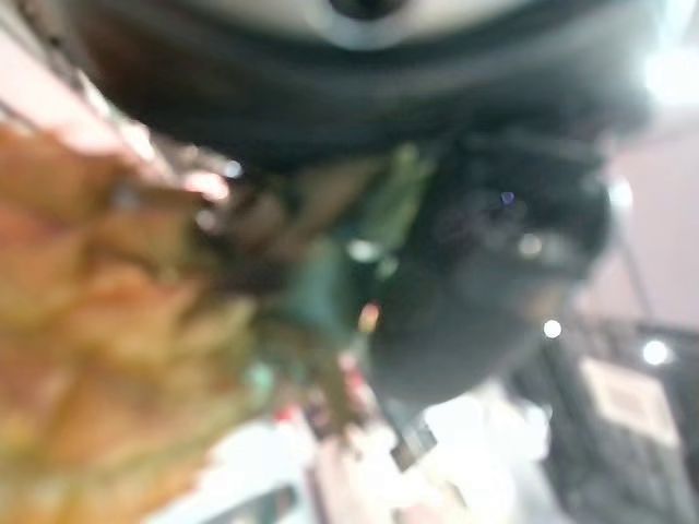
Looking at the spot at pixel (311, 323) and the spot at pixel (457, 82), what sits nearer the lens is the spot at pixel (457, 82).
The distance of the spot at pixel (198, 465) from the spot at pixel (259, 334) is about 0.03 m.
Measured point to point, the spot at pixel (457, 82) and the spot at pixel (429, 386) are 0.05 m apart.
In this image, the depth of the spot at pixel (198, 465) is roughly 0.07 m.
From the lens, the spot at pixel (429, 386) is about 0.07 m away.
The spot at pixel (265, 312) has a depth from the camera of 0.07 m.
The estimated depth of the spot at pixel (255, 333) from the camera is 0.07 m.
